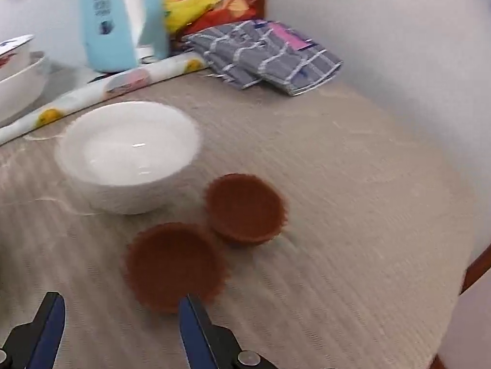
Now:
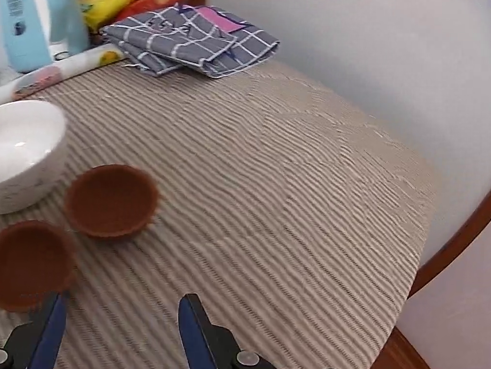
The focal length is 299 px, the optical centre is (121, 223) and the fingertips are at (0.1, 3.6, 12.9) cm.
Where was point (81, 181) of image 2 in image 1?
[216, 186]
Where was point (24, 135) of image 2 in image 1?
[143, 136]
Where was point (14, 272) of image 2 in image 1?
[160, 274]
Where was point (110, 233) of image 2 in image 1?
[250, 239]
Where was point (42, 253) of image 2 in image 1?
[188, 256]
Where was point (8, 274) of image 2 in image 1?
[155, 276]
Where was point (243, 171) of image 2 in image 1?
[333, 186]
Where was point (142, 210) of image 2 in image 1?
[273, 219]
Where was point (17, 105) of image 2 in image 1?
[135, 105]
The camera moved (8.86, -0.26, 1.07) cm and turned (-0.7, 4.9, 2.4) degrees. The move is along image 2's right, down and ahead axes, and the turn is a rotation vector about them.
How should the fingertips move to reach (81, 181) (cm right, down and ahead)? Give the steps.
Same point in image 1: (216, 186)
Lens distortion: small
With the camera's turn undone = (216, 186) rotated by (0.7, -4.9, -2.4) degrees = (187, 180)
Parallax in x = 187 - 81 = 106 px
Pixels from centre = 187 - 121 = 66 px
Depth = (focal length * move right - pixels from centre * move ahead) / parallax = (299 * 8.86 - 66 * 1.07) / 106 = (2649.14 - 70.62) / 106 = 2578.52 / 106 = 24.3 cm
Right of the camera = (x - centre x) * depth / focal length = (81 - 121) * 24.3 / 299 = -3.3 cm
Down from the camera = (y - centre y) * depth / focal length = (181 - 223) * 24.3 / 299 = -3.4 cm
From the fingertips = (right, down, depth) - fingertips = (-3.3, -3.4, 24.3) - (0.1, 3.6, 12.9) = (-3.4, -7.0, 11.4) cm
Would the fingertips close on that exact spot? no
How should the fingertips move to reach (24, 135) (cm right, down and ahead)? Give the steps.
Same point in image 1: (143, 136)
Lens distortion: too large to triangulate
Depth ~ 27.7 cm
Right of the camera ~ -9.7 cm
Down from the camera ~ -8.8 cm
From the fingertips = (right, down, depth) - fingertips = (-9.7, -8.8, 27.7) - (0.1, 3.6, 12.9) = (-9.8, -12.4, 14.8) cm
Would the fingertips close on that exact spot? no
